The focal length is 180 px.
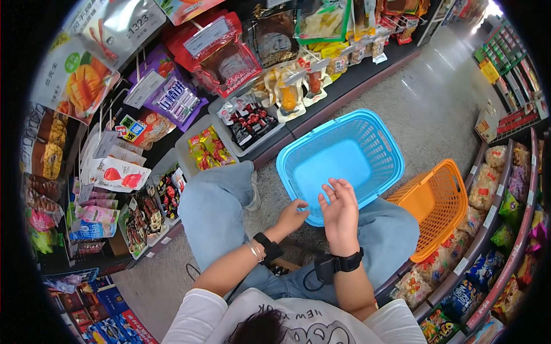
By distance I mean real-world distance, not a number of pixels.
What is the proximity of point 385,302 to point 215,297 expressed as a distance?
0.832m

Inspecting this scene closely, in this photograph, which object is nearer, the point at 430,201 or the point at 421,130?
the point at 430,201

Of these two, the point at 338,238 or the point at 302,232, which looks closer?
the point at 338,238

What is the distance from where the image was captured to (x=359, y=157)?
0.812 metres

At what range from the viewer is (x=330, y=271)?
0.291m

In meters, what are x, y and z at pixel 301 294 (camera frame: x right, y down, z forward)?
(0.036, 0.321, 0.382)

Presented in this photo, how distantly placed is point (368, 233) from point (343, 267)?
0.128 m

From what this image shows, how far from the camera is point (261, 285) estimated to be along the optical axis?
0.413 meters

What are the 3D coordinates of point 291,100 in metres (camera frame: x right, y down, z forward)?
(0.011, -0.259, 0.601)

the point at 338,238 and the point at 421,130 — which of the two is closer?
the point at 338,238

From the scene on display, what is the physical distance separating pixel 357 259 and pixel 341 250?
42mm

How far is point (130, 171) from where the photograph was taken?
373 millimetres

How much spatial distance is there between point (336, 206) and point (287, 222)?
13.7cm

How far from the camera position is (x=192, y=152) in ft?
2.475

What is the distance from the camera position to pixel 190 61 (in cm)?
27.4

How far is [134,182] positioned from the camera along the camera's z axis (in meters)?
0.403

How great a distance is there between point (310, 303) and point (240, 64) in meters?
0.579

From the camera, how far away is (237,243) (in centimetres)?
39.3

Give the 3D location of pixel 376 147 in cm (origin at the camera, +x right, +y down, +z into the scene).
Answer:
(38.3, -10.6, 69.9)

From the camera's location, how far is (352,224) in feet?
0.949

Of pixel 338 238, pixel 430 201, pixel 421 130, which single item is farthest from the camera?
pixel 421 130

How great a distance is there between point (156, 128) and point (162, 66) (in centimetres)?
20.6

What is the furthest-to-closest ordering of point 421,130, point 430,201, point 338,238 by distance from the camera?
point 421,130, point 430,201, point 338,238
